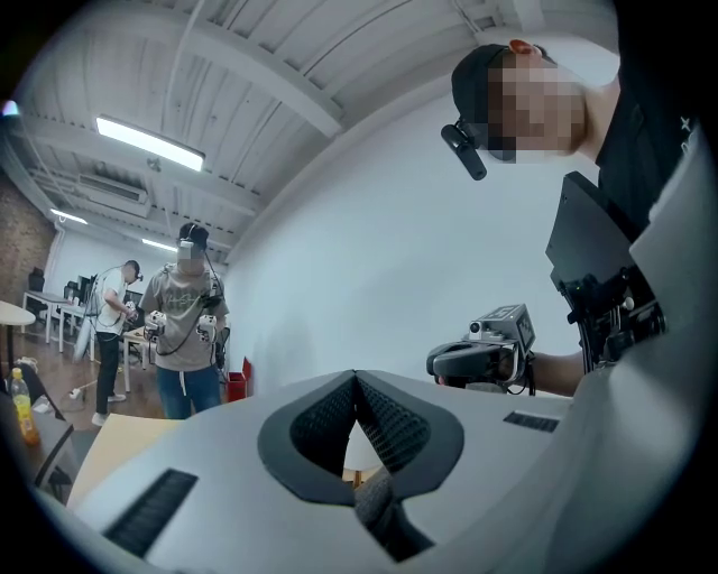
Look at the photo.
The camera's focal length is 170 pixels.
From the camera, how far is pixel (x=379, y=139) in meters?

1.06 m

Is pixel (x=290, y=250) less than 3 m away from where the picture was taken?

Yep

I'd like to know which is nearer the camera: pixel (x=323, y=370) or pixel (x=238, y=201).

Pixel (x=323, y=370)

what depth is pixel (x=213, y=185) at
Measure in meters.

1.84 m

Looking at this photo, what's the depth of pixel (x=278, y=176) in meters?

2.05 m

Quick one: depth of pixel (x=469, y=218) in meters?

0.59 m

